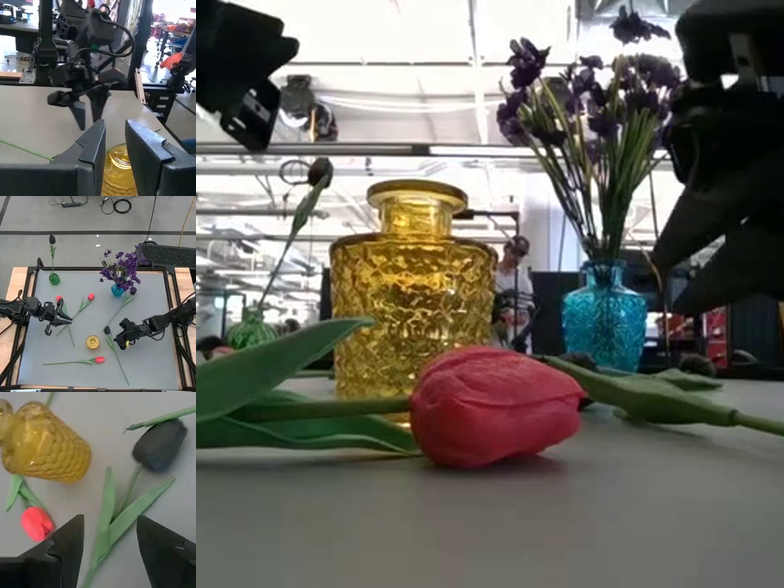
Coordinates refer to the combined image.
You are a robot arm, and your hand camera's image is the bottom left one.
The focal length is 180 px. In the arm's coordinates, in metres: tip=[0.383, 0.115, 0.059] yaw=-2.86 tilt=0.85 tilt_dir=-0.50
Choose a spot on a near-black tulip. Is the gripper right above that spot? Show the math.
Near-black tulip: at (159, 443)
Going straight down, the gripper lands at: (150, 522)
Error right in the image ≈ 0.021 m
Error up in the image ≈ 0.058 m
Image right, in the arm's axes = (cos(yaw), sin(yaw)) = (cos(-2.86), sin(-2.86)) = (-0.961, -0.278)
Image up, in the arm's axes = (-sin(yaw), cos(yaw)) = (0.278, -0.961)
Move = error right × image right + error up × image up = 0.021 × (-0.961, -0.278) + 0.058 × (0.278, -0.961) = (-0.004, -0.062) m
New position = tip + move = (0.383, 0.115) + (-0.004, -0.062) = (0.379, 0.053) m
Distance to move = √((-0.004)² + (-0.062)²) = 0.062 m
Lined up (within 0.02 m)? 0.062 ≥ 0.02, so no
